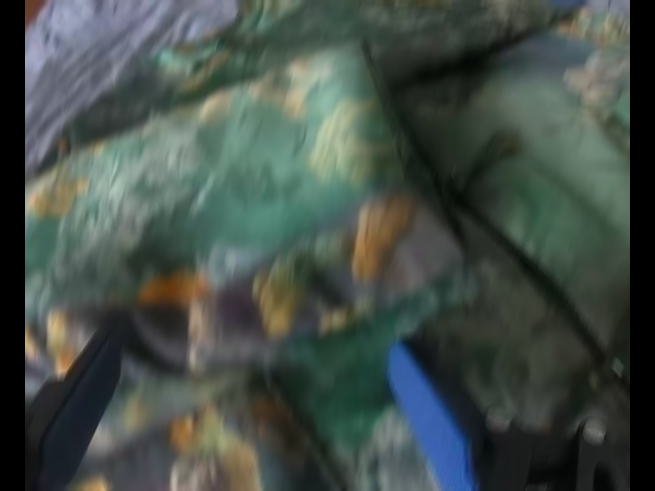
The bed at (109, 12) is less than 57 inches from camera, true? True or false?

true

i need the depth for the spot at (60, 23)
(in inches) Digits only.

35.1

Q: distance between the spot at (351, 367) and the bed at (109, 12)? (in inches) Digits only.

51.4

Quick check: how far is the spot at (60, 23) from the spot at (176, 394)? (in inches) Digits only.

55.2

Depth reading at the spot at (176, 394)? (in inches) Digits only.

4.9

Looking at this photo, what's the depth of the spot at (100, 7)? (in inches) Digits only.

35.3

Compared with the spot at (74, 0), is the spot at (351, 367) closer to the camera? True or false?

true

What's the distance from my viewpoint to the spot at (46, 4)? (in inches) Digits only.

36.1

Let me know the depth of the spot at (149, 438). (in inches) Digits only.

4.8

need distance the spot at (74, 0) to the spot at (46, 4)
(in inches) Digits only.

7.6

